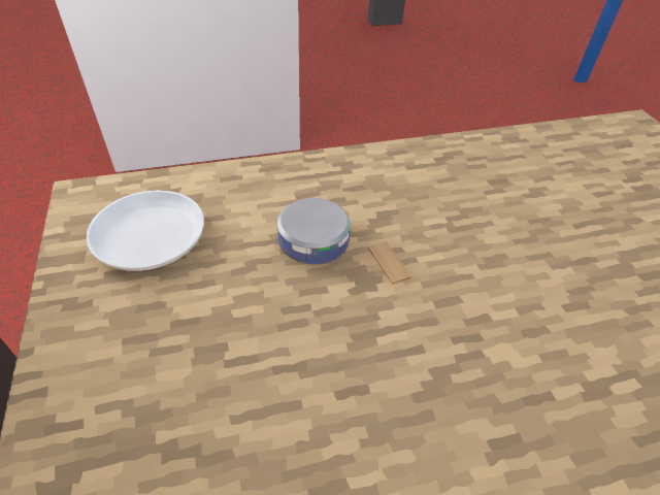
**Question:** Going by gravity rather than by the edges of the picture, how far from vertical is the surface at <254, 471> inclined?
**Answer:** ~90°

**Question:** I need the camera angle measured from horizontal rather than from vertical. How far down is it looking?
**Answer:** ~46°

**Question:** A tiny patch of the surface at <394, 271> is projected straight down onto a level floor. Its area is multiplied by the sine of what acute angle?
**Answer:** ~90°

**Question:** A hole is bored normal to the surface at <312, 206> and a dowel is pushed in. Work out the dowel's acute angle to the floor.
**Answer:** ~90°

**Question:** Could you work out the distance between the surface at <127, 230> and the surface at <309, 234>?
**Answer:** ~22.4 cm

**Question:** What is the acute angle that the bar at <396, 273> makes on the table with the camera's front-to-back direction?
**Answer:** ~25°

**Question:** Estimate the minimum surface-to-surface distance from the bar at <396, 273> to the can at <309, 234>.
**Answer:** ~2.3 cm

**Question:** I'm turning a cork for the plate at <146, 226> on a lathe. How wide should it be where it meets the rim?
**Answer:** ~12.6 cm

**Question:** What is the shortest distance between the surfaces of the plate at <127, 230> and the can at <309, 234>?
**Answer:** ~8.8 cm

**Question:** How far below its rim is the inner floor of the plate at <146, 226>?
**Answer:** ~1.5 cm

